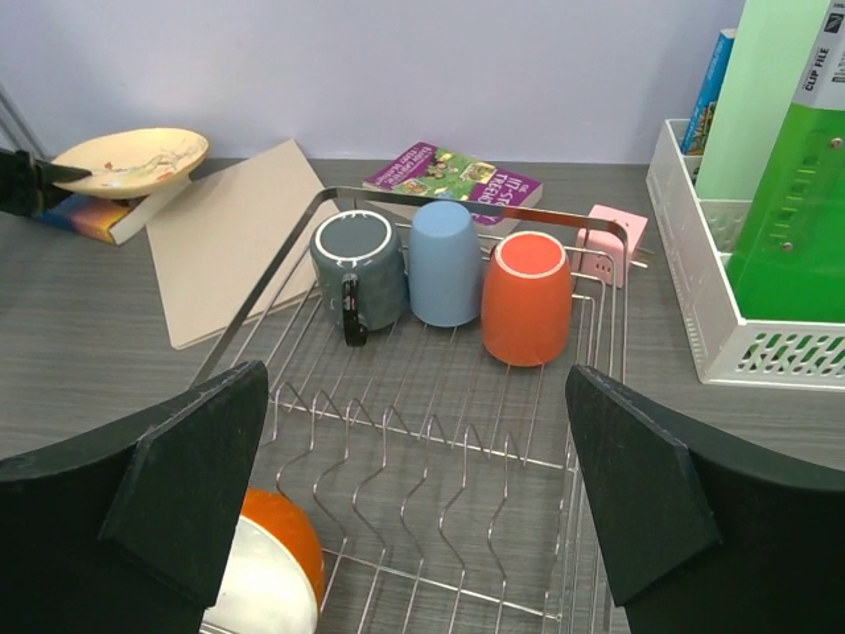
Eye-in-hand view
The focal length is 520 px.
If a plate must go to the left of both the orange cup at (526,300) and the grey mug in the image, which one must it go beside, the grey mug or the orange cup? the grey mug
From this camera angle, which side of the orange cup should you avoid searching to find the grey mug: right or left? right
